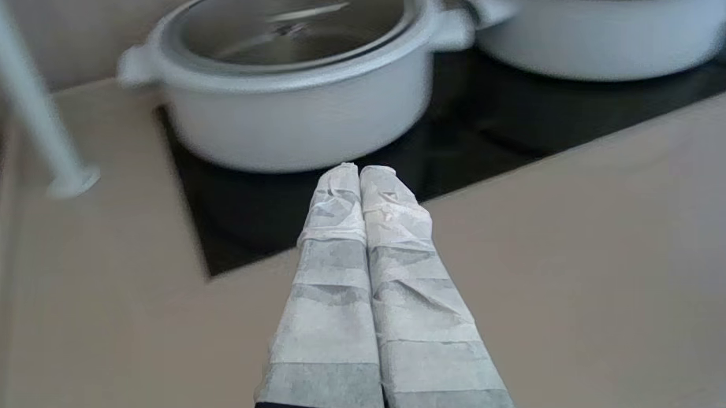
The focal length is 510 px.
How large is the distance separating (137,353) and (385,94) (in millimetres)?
340

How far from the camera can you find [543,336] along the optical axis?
0.403 metres

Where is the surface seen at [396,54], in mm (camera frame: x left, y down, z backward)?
(-31, -144, -503)

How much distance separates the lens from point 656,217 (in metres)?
0.495

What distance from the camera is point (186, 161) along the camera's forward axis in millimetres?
589

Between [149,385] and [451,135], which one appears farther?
[451,135]

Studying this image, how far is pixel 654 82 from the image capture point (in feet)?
2.196

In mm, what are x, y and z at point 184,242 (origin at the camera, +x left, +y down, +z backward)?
(175, 39, -490)

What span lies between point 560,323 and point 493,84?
370 mm

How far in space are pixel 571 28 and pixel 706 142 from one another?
0.195 m

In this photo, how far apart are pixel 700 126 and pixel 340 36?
17.90 inches

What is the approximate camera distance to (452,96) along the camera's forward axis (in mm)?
668

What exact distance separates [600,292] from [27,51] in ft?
2.471

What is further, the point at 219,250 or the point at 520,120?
the point at 520,120

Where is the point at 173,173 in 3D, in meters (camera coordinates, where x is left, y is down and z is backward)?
(0.218, -0.035, -0.573)

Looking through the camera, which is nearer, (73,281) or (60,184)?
(73,281)

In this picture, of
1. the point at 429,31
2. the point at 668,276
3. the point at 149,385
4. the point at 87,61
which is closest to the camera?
the point at 149,385

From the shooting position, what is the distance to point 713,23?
65.0 cm

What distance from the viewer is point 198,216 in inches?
20.33

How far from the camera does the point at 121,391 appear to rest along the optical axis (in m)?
0.373

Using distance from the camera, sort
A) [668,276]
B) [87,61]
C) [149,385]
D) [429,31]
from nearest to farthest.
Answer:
[149,385] < [668,276] < [429,31] < [87,61]

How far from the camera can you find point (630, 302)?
1.395 ft

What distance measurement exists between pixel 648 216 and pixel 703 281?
0.080m
